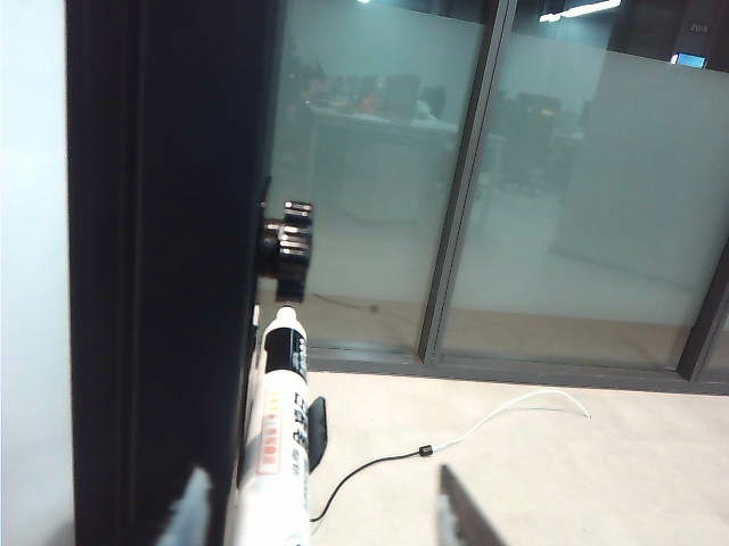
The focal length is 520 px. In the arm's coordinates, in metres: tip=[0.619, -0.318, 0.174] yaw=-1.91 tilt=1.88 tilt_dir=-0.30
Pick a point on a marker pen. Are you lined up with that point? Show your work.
Marker pen: at (279, 445)
Going straight down, the gripper lands at: (314, 525)
Gap right in the picture ≈ -0.011 m
Gap up in the picture ≈ 0.019 m
Picture right, in the arm's axes = (cos(yaw), sin(yaw)) = (cos(-1.91), sin(-1.91)) = (-0.333, -0.943)
Picture up, in the arm's axes = (-sin(yaw), cos(yaw)) = (0.943, -0.333)
Move = gap right × picture right + gap up × picture up = -0.011 × (-0.333, -0.943) + 0.019 × (0.943, -0.333) = (0.022, 0.004) m
New position = tip + move = (0.619, -0.318) + (0.022, 0.004) = (0.641, -0.314) m
Distance to move = √(0.022² + 0.004²) = 0.022 m
Lined up (within 0.02 m)? 0.022 ≥ 0.02, so no
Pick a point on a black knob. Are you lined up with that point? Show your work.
Black knob: at (286, 243)
Going straight down, the gripper lands at: (314, 525)
Gap right in the picture ≈ -0.015 m
Gap up in the picture ≈ 0.018 m
Picture right, in the arm's axes = (cos(yaw), sin(yaw)) = (cos(-1.91), sin(-1.91)) = (-0.333, -0.943)
Picture up, in the arm's axes = (-sin(yaw), cos(yaw)) = (0.943, -0.333)
Move = gap right × picture right + gap up × picture up = -0.015 × (-0.333, -0.943) + 0.018 × (0.943, -0.333) = (0.022, 0.008) m
New position = tip + move = (0.619, -0.318) + (0.022, 0.008) = (0.641, -0.310) m
Distance to move = √(0.022² + 0.008²) = 0.023 m
Lined up (within 0.02 m)? 0.023 ≥ 0.02, so no
